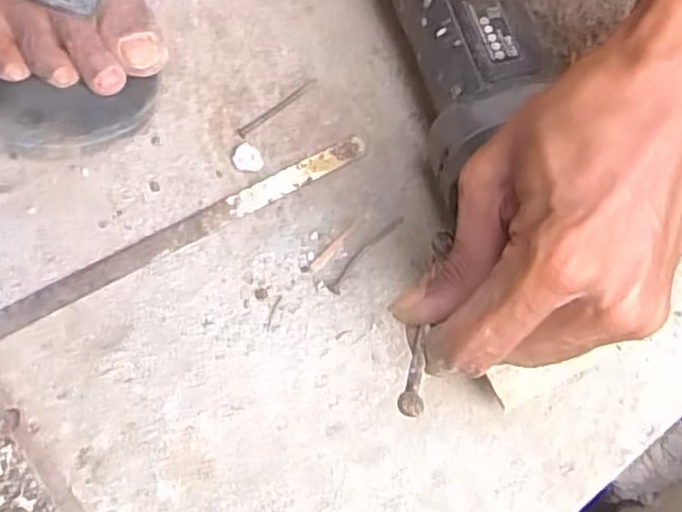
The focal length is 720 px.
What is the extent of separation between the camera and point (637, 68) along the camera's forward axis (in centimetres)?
21.6

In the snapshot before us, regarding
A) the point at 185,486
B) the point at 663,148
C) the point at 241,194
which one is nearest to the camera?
the point at 663,148

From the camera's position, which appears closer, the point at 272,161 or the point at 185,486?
the point at 185,486

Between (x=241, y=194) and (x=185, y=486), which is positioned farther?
(x=241, y=194)

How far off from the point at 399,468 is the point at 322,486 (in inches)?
1.39

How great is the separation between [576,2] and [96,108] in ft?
0.872

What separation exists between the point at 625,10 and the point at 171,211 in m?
0.271

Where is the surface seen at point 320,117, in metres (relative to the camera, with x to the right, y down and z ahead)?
(-0.011, -0.073, 0.377)

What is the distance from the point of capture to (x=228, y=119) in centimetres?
37.4

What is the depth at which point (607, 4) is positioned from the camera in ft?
1.306

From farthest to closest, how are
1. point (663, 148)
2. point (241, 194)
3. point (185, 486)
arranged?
point (241, 194) > point (185, 486) > point (663, 148)

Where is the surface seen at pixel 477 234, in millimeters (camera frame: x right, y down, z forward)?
(46, -7, 242)

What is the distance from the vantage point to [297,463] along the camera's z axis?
0.322 metres

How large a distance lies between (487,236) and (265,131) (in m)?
0.170

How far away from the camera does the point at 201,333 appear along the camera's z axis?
33.9cm

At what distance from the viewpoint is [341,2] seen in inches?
15.62

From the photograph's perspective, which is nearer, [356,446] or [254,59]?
[356,446]

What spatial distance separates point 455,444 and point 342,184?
0.454ft

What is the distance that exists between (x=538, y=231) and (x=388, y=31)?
0.744 ft

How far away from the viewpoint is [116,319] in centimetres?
34.2

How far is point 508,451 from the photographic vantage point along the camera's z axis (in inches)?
12.86

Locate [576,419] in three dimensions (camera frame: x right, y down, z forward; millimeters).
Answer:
(110, 76, 331)

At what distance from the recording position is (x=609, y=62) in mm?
221
